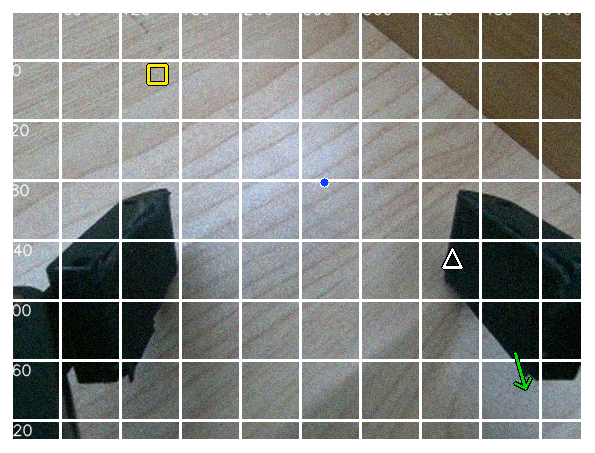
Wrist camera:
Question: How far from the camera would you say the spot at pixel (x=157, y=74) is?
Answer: Approximately 5.1 in

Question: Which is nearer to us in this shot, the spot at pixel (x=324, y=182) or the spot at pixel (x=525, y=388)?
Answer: The spot at pixel (x=525, y=388)

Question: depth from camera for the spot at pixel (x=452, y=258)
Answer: Approximately 3.8 in

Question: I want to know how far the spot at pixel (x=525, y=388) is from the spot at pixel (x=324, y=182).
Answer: Approximately 2.8 in

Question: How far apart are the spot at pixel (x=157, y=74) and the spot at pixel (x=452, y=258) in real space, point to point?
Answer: Approximately 4.3 in

